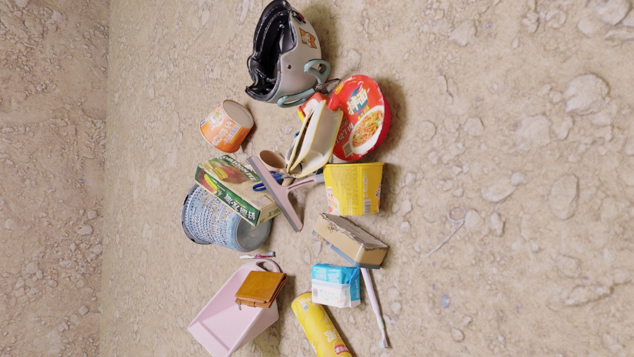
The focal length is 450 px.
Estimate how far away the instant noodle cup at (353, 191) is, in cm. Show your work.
Edges: (324, 182), (381, 182)
Physical size across the view ≈ 12.4 cm
Size in pixels = 381 − 324 = 57 px
Depth = focal length × physical size / size in pixels = 450 × 12.4 / 57 = 97.9 cm
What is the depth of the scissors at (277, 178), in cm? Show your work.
Edges: (253, 190), (291, 176)
Physical size across the view ≈ 10.6 cm
Size in pixels = √((291 − 253)² + (190 − 176)²) = 40 px
Depth = focal length × physical size / size in pixels = 450 × 10.6 / 40 = 119.2 cm
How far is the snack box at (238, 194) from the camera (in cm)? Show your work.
Edges: (201, 161), (275, 216)
Physical size across the view ≈ 24.9 cm
Size in pixels = √((275 − 201)² + (216 − 161)²) = 92 px
Depth = focal length × physical size / size in pixels = 450 × 24.9 / 92 = 121.8 cm
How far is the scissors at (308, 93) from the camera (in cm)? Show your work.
Edges: (282, 107), (328, 62)
Physical size across the view ≈ 15.7 cm
Size in pixels = √((328 − 282)² + (107 − 62)²) = 64 px
Depth = focal length × physical size / size in pixels = 450 × 15.7 / 64 = 110.4 cm
